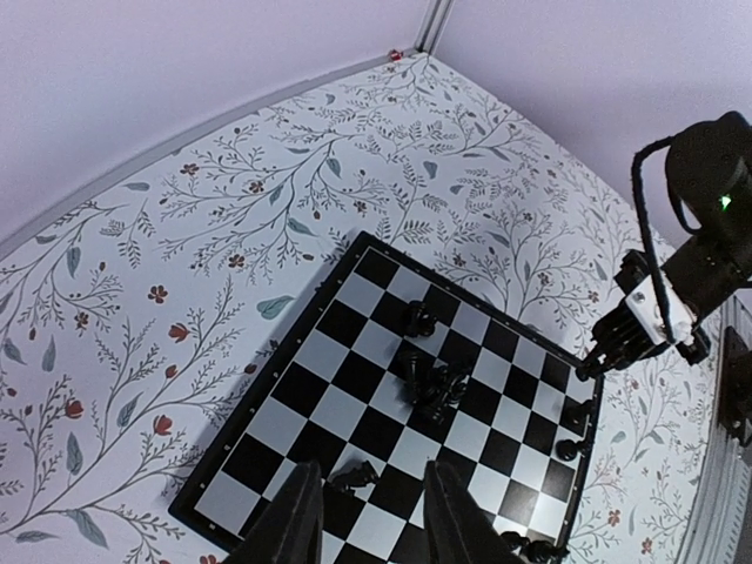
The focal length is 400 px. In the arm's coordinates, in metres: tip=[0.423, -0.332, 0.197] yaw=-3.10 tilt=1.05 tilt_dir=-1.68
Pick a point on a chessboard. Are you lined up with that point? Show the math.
Chessboard: at (324, 402)
Going straight down, the gripper lands at: (304, 497)
Gap right in the image ≈ 0.010 m
Gap up in the image ≈ 0.069 m
Image right, in the arm's axes = (cos(yaw), sin(yaw)) = (cos(-3.10), sin(-3.10)) = (-0.999, -0.042)
Image up, in the arm's axes = (-sin(yaw), cos(yaw)) = (0.042, -0.999)
Move = gap right · image right + gap up · image up = 0.010 · (-0.999, -0.042) + 0.069 · (0.042, -0.999) = (-0.007, -0.069) m
New position = tip + move = (0.423, -0.332) + (-0.007, -0.069) = (0.416, -0.401) m
Length of the move = √((-0.007)² + (-0.069)²) = 0.069 m
Lined up (within 0.02 m)? 0.069 ≥ 0.02, so no
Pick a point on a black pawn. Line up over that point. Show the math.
Black pawn: at (568, 449)
Going straight down, the gripper lands at: (304, 497)
Gap right in the image ≈ 0.211 m
Gap up in the image ≈ 0.030 m
Image right, in the arm's axes = (cos(yaw), sin(yaw)) = (cos(-3.10), sin(-3.10)) = (-0.999, -0.042)
Image up, in the arm's axes = (-sin(yaw), cos(yaw)) = (0.042, -0.999)
Move = gap right · image right + gap up · image up = 0.211 · (-0.999, -0.042) + 0.030 · (0.042, -0.999) = (-0.210, -0.039) m
New position = tip + move = (0.423, -0.332) + (-0.210, -0.039) = (0.213, -0.371) m
Length of the move = √((-0.210)² + (-0.039)²) = 0.214 m
Lined up already (within 0.02 m)? 0.214 ≥ 0.02, so no
